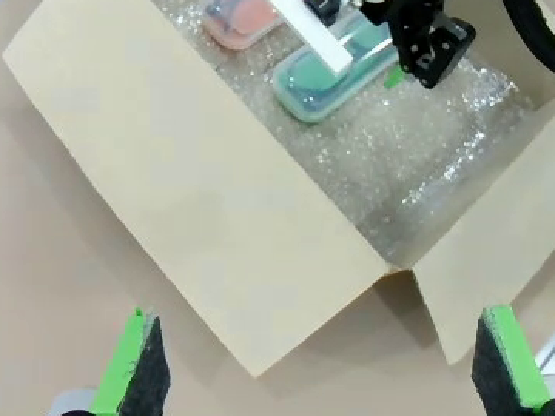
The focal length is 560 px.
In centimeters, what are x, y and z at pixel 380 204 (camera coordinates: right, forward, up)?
(8.8, 47.3, 0.3)

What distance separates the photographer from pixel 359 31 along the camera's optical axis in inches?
19.59

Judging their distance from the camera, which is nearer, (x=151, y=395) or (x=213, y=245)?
(x=151, y=395)

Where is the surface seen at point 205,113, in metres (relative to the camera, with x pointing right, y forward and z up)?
(-0.050, 0.384, 0.066)

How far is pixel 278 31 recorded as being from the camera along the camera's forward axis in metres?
0.50

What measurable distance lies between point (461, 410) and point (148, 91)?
371 millimetres

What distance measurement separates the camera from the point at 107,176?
409 mm

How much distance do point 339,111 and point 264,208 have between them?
15.3 centimetres

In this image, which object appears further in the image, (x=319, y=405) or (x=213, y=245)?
(x=319, y=405)

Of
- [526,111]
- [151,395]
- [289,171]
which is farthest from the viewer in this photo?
[526,111]

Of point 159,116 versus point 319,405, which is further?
point 319,405

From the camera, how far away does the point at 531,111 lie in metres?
0.50

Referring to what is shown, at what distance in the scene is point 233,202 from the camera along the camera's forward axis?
0.39 m

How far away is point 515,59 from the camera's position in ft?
1.59

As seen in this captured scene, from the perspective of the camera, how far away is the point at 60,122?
16.38 inches

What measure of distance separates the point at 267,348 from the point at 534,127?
0.936 ft

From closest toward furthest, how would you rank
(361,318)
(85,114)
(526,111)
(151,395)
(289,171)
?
(151,395) → (289,171) → (85,114) → (361,318) → (526,111)

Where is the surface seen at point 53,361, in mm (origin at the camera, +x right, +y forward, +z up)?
(-178, 410, -123)

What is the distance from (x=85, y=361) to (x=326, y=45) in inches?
11.74

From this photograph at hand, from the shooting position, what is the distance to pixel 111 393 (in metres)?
0.10

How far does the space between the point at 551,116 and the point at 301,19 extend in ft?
0.81

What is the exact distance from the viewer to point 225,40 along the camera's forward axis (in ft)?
1.56

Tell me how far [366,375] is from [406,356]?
3.9cm
